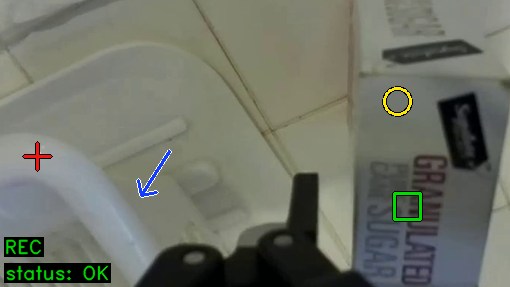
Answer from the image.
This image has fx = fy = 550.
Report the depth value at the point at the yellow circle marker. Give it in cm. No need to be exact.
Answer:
13 cm
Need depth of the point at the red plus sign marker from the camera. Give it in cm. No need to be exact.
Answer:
21 cm
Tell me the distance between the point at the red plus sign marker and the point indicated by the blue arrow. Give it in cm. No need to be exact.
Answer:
13 cm
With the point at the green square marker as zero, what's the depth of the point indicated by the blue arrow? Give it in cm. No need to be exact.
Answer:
19 cm
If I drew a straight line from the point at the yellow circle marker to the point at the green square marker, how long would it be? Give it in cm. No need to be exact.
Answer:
3 cm
